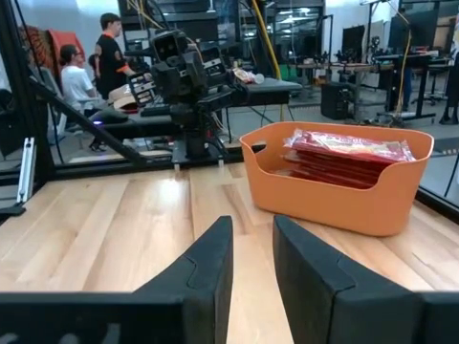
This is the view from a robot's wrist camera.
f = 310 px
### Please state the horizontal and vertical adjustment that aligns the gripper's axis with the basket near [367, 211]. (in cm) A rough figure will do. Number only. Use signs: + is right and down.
[18, 14]

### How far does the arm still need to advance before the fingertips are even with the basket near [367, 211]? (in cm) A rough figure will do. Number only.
28

